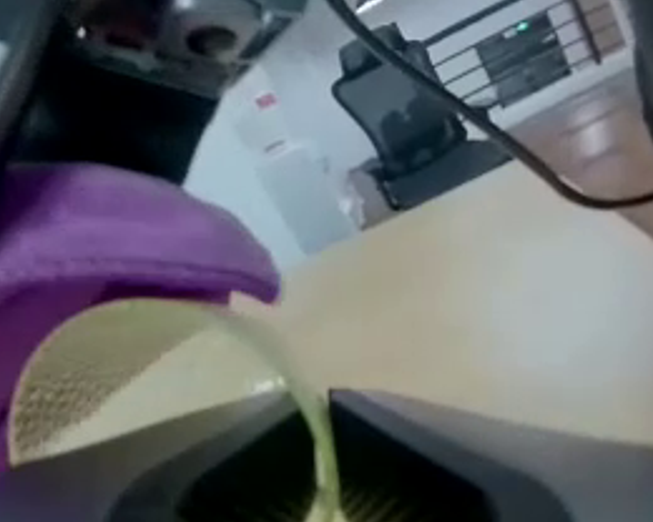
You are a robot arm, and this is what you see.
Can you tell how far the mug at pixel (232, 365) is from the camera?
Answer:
13.0 centimetres.
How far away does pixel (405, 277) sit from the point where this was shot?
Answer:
46.9 centimetres.
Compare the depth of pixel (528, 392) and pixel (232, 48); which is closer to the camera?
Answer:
Pixel (232, 48).
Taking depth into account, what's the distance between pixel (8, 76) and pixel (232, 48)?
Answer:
7.9 centimetres.
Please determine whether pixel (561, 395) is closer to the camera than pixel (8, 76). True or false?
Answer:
False.
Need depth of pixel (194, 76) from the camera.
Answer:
12.5 centimetres.
